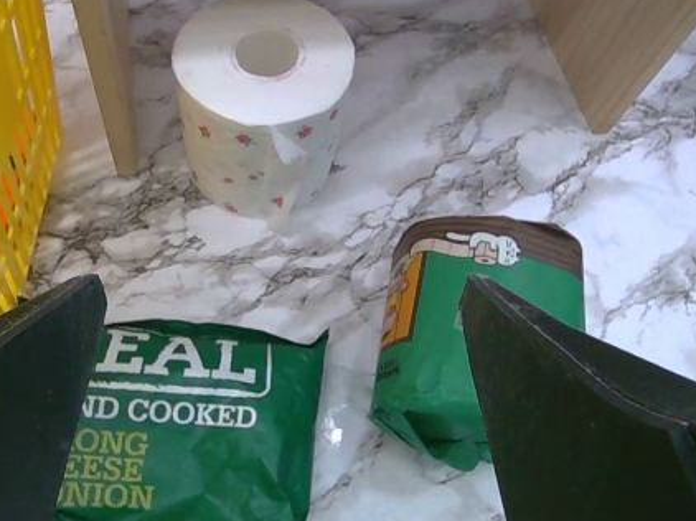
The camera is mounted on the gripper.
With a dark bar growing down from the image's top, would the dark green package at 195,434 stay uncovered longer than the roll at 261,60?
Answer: yes
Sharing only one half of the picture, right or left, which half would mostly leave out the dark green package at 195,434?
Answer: right
